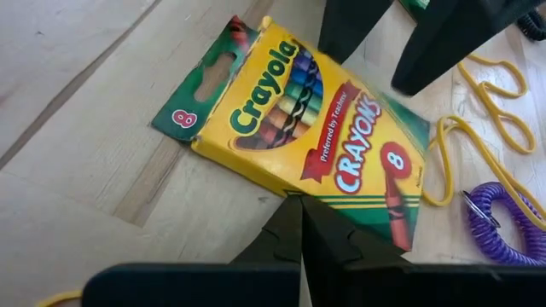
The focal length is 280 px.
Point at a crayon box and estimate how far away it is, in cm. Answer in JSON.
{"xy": [288, 122], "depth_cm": 10.4}
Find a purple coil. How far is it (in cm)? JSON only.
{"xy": [490, 192], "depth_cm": 15.5}
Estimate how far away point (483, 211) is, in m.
0.147
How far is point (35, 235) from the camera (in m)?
0.078
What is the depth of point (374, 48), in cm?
17.4
